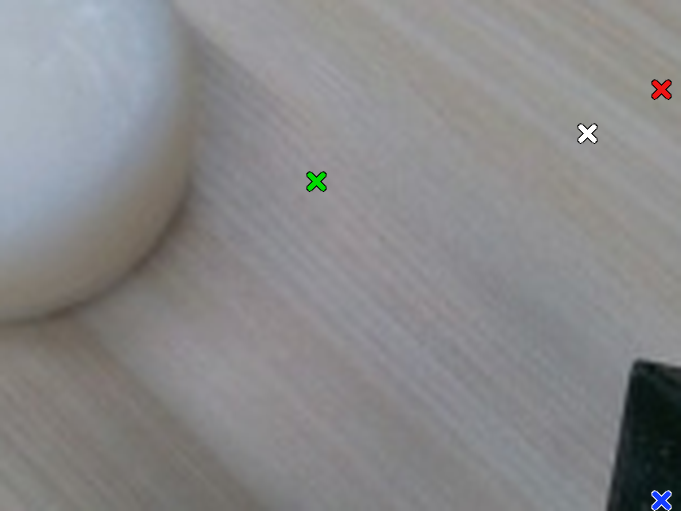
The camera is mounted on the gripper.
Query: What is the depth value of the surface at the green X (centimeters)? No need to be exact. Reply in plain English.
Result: The surface at the green X has a depth from the camera of 17 cm.
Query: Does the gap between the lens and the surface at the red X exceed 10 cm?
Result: Yes.
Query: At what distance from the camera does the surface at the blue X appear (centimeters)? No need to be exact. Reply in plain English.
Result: Relative to the camera, the surface at the blue X sits at a depth of 9 cm.
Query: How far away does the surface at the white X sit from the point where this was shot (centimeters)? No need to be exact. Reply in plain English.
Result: Measured from the camera, the surface at the white X is 18 cm away.
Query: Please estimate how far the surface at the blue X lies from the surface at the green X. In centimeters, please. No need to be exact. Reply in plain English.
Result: Measured point to point, the surface at the blue X and the surface at the green X are 10 cm apart.
